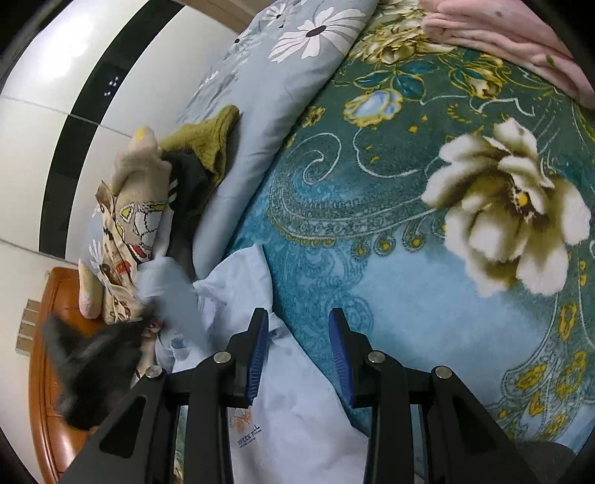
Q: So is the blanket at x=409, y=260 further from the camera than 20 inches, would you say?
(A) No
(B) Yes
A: (A)
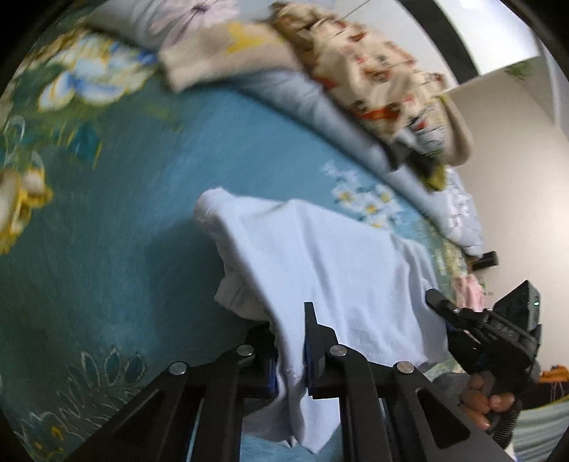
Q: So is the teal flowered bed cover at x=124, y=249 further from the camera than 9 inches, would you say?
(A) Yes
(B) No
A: (B)
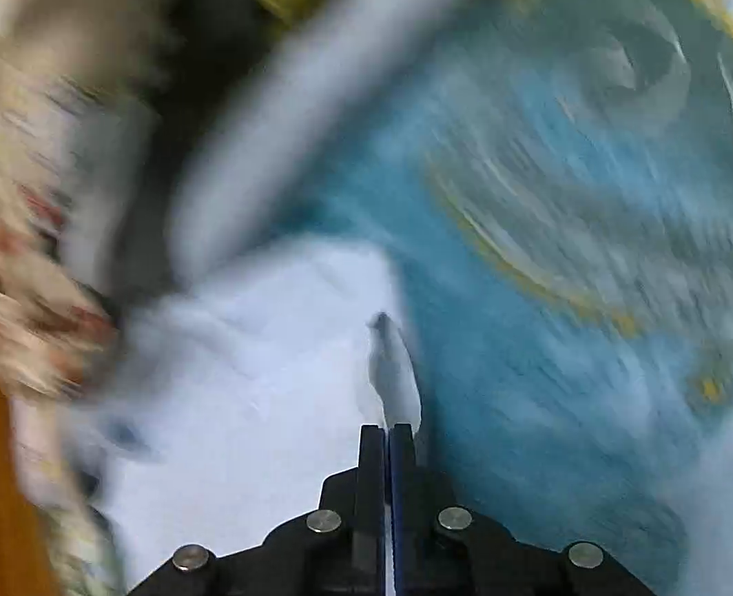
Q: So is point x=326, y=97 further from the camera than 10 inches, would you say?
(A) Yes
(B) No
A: (B)
